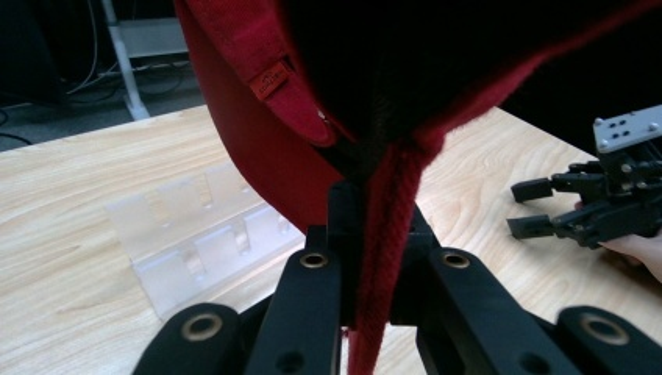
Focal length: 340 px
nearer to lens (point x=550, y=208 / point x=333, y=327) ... point x=333, y=327
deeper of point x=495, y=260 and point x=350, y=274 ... point x=495, y=260
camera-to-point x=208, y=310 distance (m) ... 0.062
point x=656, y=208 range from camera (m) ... 0.386
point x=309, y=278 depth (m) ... 0.070
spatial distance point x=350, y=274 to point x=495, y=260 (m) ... 0.447
